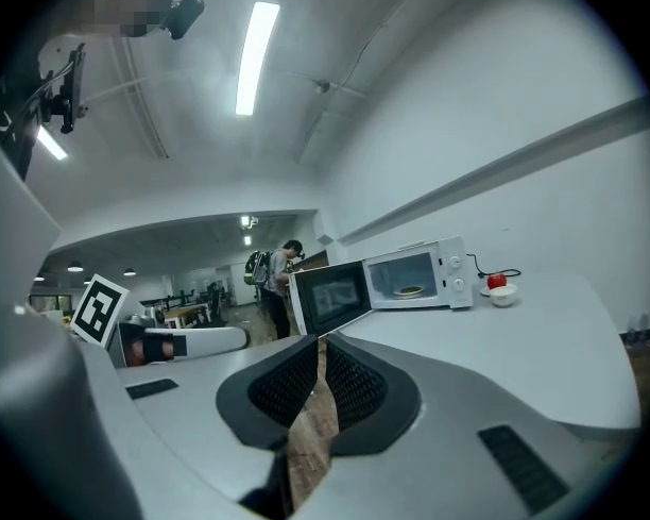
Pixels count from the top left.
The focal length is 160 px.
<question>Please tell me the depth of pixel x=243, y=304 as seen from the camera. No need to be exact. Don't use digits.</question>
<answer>Four hundred twenty centimetres.</answer>
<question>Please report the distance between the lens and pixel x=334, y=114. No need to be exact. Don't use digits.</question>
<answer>One hundred seventy-six centimetres.</answer>
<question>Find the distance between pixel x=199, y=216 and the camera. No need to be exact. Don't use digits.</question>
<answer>One hundred ninety-two centimetres.</answer>
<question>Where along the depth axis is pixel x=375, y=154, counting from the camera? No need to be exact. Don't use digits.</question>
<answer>One hundred seventy-one centimetres.</answer>
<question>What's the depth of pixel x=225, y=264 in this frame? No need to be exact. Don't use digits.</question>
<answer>Four hundred seven centimetres.</answer>
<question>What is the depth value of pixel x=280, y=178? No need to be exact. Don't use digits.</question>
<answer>Two hundred fifty-four centimetres.</answer>
